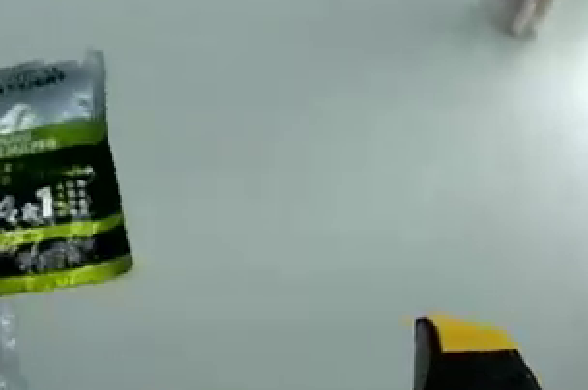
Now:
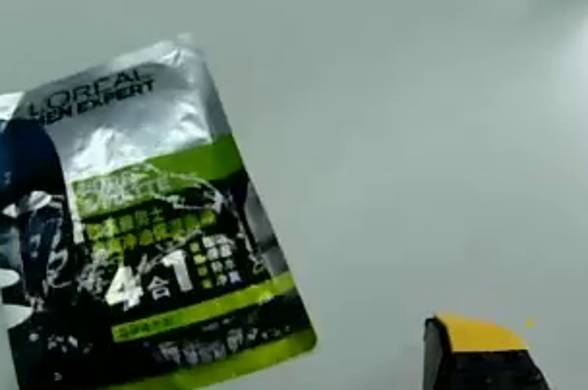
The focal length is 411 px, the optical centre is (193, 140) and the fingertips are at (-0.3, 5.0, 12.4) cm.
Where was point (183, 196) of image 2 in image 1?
[62, 153]
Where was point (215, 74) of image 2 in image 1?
[108, 75]
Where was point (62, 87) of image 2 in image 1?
[1, 74]
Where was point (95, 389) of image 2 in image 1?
out of view
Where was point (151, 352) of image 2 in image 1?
[13, 258]
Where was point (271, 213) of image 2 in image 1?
[122, 173]
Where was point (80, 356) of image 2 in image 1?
out of view
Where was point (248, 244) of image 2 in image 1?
[98, 191]
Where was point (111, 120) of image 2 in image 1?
[28, 99]
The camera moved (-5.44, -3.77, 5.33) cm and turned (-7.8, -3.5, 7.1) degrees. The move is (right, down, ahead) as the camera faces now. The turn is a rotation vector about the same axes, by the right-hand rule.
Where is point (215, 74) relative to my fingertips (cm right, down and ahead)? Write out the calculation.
In image 1: (108, 75)
Lens distortion: small
Without the rotation = (108, 75) rotated by (7.8, 3.5, -7.1) degrees = (121, 27)
Disparity in x = 121 − 215 = -94 px
Pixels from centre = 121 − 193 = -72 px
Depth = (focal length × move right − pixels from centre × move ahead) / disparity = (411 × (-5.44) − (-72) × 5.33) / (-94) = (-2235.84 − (-383.76)) / (-94) = -1852.08 / (-94) = 19.7 cm
Right of the camera = (x − centre x) × depth / focal length = (215 − 193) × 19.7 / 411 = 1.1 cm
Down from the camera = (y − centre y) × depth / focal length = (74 − 140) × 19.7 / 411 = -3.2 cm
Offset = (right, down, depth) − fingertips = (1.1, -3.2, 19.7) − (-0.3, 5.0, 12.4) = (1.4, -8.2, 7.3) cm
Between the fingers? no
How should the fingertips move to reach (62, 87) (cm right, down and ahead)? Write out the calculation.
In image 1: (1, 74)
Lens distortion: too large to triangulate
Depth ≈ 20.5 cm
Right of the camera ≈ -6.8 cm
Down from the camera ≈ -2.8 cm
Offset = (right, down, depth) − fingertips = (-6.8, -2.8, 20.5) − (-0.3, 5.0, 12.4) = (-6.5, -7.8, 8.1) cm
Between the fingers? no
